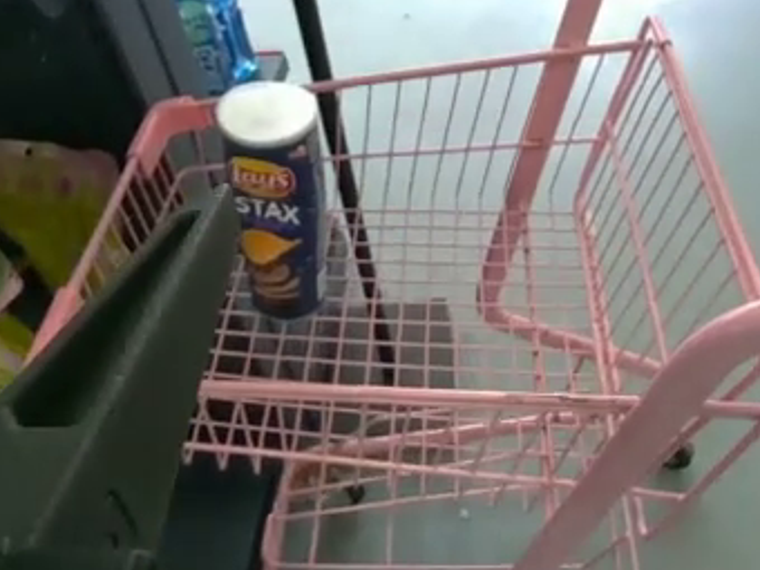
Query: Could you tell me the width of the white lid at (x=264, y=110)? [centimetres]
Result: Roughly 6.9 centimetres.
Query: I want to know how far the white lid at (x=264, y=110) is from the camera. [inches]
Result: Roughly 20.1 inches.
